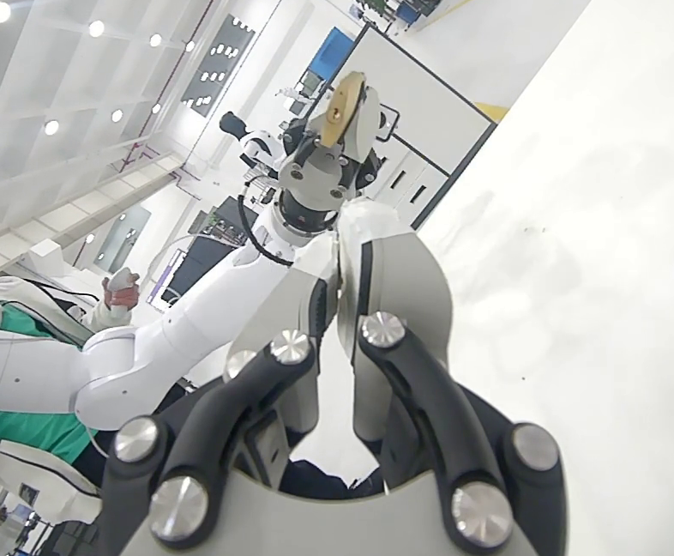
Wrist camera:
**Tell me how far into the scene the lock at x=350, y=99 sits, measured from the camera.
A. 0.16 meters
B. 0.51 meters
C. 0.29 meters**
C.

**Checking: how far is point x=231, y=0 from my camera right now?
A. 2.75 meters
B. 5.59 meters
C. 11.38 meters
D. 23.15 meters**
B.

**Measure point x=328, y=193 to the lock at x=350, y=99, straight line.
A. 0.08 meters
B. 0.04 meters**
A.

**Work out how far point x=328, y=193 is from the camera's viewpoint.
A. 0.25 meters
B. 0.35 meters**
B.

